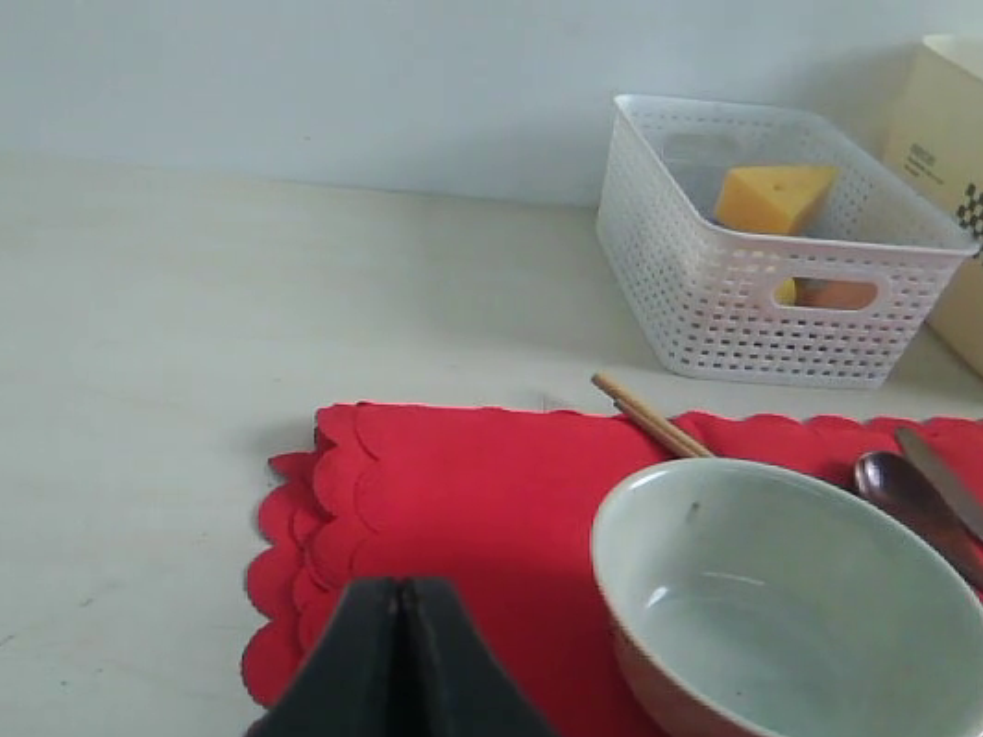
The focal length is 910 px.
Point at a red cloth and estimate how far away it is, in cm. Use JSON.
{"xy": [470, 497], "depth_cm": 38.8}
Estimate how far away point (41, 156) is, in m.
0.648
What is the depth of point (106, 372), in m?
0.449
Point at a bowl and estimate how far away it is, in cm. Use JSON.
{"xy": [802, 645], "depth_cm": 34.3}
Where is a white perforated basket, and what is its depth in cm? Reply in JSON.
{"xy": [701, 281], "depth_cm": 46.4}
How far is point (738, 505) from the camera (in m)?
0.348
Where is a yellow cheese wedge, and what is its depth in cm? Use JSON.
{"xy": [762, 198], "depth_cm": 51.3}
